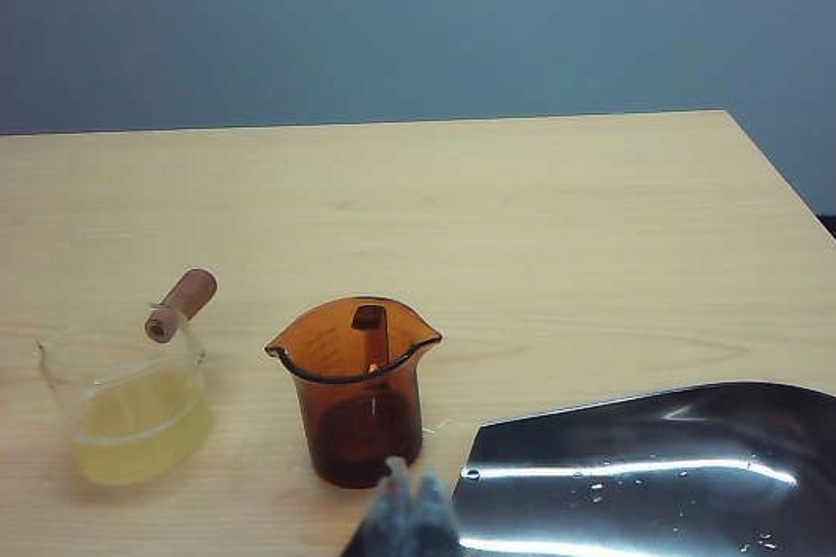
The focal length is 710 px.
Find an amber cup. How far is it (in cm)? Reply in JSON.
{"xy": [358, 387], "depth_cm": 27.8}
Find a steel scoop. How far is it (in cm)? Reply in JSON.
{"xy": [709, 488], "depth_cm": 28.3}
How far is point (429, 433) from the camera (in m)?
0.33
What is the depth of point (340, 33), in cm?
169.5
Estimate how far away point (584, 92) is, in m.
1.80
